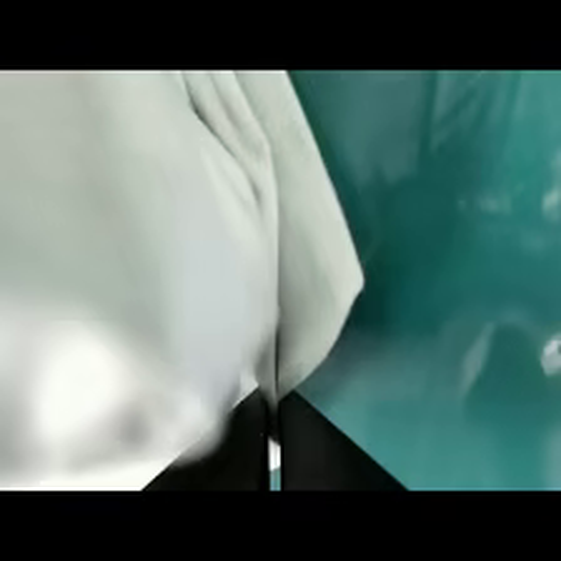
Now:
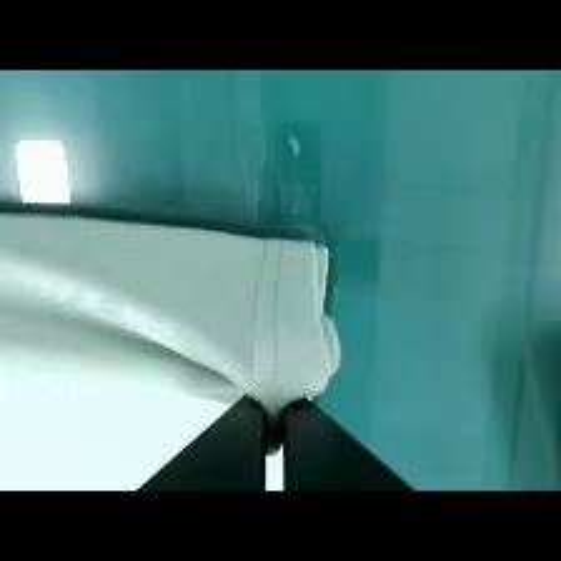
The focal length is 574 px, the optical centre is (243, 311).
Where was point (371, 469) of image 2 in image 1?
on the gripper
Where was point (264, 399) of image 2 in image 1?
moved
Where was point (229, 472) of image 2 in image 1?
on the gripper
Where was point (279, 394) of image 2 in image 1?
moved
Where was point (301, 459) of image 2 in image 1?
on the gripper
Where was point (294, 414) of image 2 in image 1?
on the gripper
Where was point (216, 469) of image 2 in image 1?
on the gripper
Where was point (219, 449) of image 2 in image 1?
on the gripper
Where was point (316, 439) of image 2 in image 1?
on the gripper
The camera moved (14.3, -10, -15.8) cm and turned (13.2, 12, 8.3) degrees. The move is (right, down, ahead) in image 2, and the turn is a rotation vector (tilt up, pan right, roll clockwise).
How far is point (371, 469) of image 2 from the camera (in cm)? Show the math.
Same point in image 1: it moves with the camera, so can't triangulate
Estimated depth ≈ 11.2 cm
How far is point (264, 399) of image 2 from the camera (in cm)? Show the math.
Same point in image 1: it moved, so can't triangulate
Estimated depth ≈ 15.0 cm
